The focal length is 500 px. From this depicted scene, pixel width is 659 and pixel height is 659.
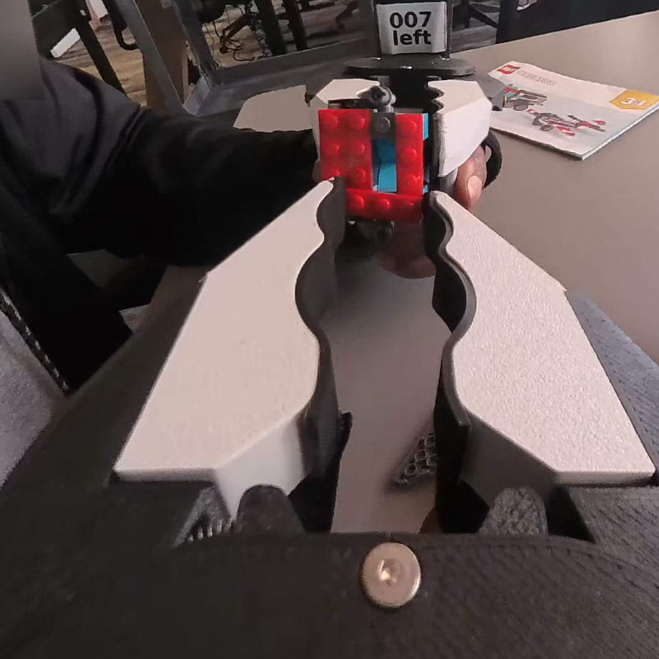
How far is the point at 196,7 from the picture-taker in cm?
246.3

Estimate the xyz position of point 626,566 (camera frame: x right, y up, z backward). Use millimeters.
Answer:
(31, -24, -54)

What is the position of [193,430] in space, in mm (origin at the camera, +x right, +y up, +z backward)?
(-18, -12, -75)

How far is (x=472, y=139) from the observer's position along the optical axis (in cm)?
17.2

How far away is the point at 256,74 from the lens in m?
2.370

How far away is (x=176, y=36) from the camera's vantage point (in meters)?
2.233

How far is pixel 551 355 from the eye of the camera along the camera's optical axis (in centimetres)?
8.0

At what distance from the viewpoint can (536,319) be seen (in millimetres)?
85

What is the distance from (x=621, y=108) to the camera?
1.301 feet

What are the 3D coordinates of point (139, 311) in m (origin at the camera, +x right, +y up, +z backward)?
(-0.172, 0.024, -0.490)

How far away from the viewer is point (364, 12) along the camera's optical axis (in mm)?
1799

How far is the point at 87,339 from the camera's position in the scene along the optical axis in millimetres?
417
